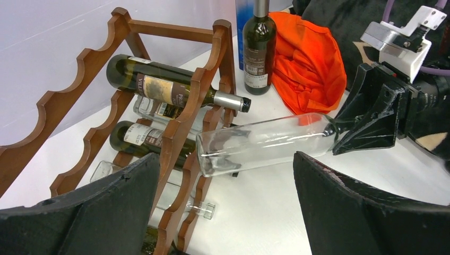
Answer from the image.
Input: After spinning the image a full circle, would the wine rack @ x=55, y=103 lie left or right of centre?
A. right B. left
Output: B.
Input: If you were moving the wine bottle @ x=135, y=138 instead, would you move it right or left, as the camera sees it, to put it dead centre?
A. right B. left
Output: A.
Input: To tow the wine rack @ x=55, y=103 further from the centre of the photo, which side of it should the rope be tied to, right or left?
A. left B. right
Output: A.
Input: Is the wine bottle @ x=135, y=138 closer to the image's left edge than to its right edge?
A. no B. yes
Output: B.
